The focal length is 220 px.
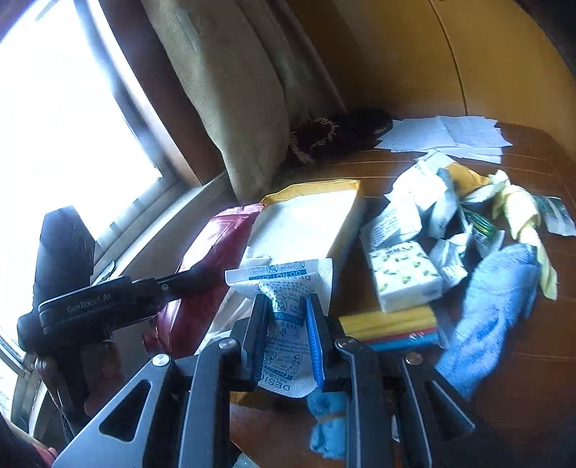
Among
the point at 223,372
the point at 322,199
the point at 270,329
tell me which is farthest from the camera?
the point at 322,199

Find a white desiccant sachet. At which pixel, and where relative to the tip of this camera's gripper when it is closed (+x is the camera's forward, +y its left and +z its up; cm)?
(284,317), offset (-1.5, 0.2, -0.4)

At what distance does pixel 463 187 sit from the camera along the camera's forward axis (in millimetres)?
204

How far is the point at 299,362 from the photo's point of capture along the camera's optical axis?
10.5 centimetres

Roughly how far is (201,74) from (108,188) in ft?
1.095

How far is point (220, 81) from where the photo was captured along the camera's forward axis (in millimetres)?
314

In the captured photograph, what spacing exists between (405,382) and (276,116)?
49.8 centimetres

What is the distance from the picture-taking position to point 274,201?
394 mm

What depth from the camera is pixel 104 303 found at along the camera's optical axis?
0.095 m

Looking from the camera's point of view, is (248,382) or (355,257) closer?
(248,382)

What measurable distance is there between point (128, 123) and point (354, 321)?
58.9 cm

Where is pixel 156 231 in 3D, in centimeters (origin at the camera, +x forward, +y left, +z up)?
(37.2, 25.1, 2.1)

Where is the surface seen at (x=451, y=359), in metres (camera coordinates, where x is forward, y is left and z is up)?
(0.107, -0.116, -0.083)

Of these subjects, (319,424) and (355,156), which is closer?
(319,424)

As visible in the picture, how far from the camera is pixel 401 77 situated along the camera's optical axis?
431 millimetres

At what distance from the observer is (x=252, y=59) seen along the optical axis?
1.156ft

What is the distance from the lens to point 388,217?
9.28 inches

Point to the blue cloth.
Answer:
(493, 310)

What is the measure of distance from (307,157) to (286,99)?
158mm
